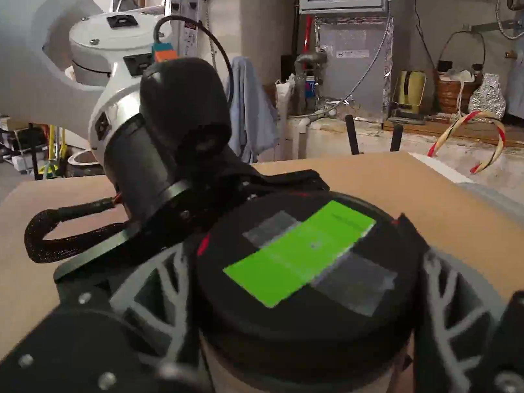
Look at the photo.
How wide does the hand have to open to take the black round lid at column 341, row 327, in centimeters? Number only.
6.1
